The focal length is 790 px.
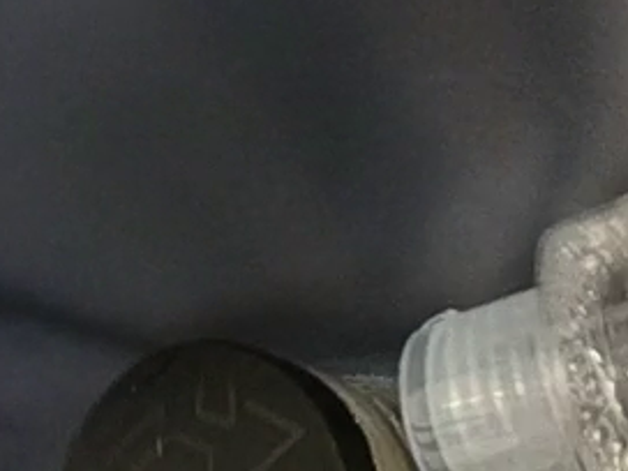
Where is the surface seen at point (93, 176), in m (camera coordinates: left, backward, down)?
(0.030, -0.102, -0.008)

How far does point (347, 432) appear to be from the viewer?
0.315 ft

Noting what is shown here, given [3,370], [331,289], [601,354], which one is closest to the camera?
[601,354]

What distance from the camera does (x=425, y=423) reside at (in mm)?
98

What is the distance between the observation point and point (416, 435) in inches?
3.91

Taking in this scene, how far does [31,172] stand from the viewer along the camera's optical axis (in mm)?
102

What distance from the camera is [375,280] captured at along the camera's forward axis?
0.109 m

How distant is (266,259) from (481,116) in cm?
3.9

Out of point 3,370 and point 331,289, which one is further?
point 3,370

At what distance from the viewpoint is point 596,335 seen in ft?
0.278

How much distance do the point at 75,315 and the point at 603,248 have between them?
85 millimetres

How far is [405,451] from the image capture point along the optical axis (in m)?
0.101

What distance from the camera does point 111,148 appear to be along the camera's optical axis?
9.8cm

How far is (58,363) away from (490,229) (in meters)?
0.083

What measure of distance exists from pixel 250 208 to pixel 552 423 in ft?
0.157

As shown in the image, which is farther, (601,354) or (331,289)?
(331,289)

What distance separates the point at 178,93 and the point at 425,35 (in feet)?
0.099

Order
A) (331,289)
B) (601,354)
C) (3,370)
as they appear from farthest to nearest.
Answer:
(3,370) → (331,289) → (601,354)

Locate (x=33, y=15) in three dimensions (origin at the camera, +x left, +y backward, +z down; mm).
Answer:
(31, -81, -25)

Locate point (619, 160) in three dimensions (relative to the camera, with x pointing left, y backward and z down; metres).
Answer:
(-0.037, -0.088, -0.008)

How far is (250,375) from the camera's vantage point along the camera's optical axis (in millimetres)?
102

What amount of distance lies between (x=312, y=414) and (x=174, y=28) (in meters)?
0.049

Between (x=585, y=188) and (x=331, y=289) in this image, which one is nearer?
(x=585, y=188)
